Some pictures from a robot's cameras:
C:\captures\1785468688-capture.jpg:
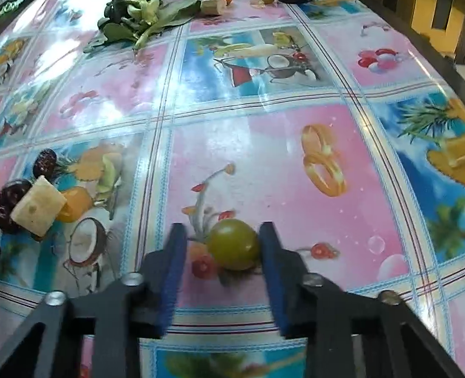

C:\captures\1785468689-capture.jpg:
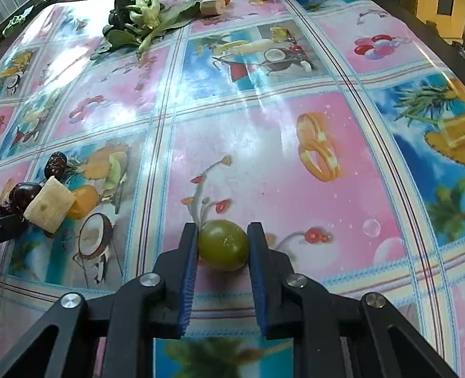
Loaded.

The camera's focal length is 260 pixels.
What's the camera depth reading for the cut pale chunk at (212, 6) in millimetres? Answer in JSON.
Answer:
{"answer_mm": 285}
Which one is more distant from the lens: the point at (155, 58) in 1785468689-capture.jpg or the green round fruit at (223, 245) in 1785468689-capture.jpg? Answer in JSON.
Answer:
{"answer": "point at (155, 58) in 1785468689-capture.jpg"}
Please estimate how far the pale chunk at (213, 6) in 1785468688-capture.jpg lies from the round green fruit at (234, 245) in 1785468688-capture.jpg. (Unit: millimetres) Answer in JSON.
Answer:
{"answer_mm": 309}
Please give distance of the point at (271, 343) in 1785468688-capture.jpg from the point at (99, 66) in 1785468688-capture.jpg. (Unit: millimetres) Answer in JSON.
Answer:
{"answer_mm": 319}
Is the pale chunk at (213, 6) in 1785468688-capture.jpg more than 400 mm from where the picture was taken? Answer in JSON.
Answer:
{"answer": false}
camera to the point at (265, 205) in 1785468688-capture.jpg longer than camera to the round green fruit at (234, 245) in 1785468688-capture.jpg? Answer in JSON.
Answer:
{"answer": true}
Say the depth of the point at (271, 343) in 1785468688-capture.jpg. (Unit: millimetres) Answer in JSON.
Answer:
{"answer_mm": 103}
